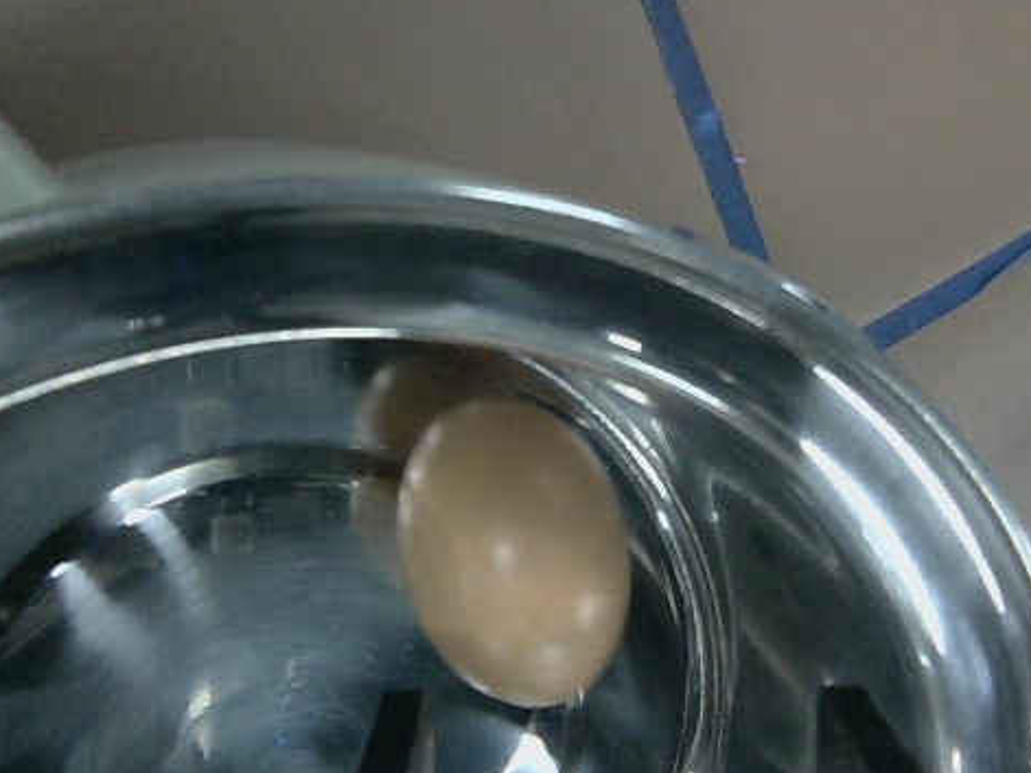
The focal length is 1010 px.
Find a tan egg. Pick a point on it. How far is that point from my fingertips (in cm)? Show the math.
Where the fingertips would meet: at (620, 745), depth ~ 16.0 cm
Tan egg: at (515, 544), depth ~ 18.0 cm
Ahead = object depth - fingertip depth = 18.0 - 16.0 = 2.0 cm
Right of the fingertips ~ -1.7 cm
Down from the fingertips ~ -2.9 cm
Distance = sqrt(ahead**2 + right**2 + down**2) = sqrt(2.0**2 + (-1.7)**2 + (-2.9)**2) = 3.9 cm
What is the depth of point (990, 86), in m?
0.291
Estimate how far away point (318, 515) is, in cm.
22.5
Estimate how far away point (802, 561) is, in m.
0.198
